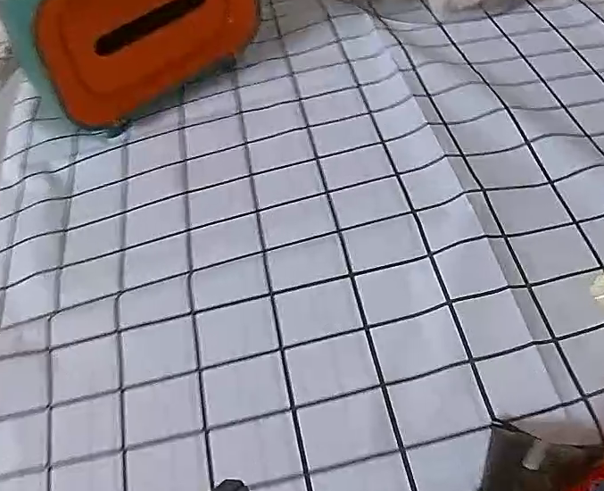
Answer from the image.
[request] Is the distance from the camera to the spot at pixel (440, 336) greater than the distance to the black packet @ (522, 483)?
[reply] Yes.
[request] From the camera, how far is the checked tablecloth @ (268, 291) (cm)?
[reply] Roughly 38.5 centimeters.
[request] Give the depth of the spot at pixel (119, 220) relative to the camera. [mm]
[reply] Roughly 457 millimeters.
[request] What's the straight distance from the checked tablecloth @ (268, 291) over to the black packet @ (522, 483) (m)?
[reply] Roughly 0.187 meters.
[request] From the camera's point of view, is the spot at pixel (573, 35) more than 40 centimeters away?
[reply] Yes.
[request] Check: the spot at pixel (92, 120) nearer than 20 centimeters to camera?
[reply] No.
